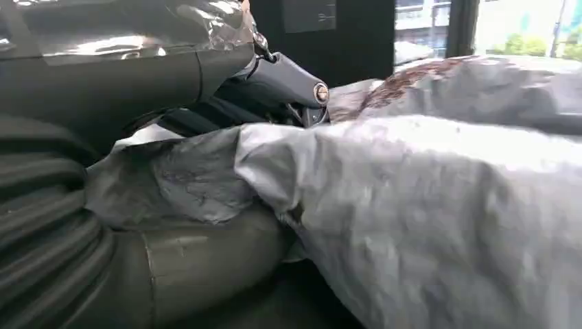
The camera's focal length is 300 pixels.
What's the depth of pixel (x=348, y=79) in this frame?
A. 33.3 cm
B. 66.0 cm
A.
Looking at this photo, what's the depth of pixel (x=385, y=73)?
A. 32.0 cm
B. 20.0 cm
A.
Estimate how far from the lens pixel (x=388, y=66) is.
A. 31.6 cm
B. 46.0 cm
A.
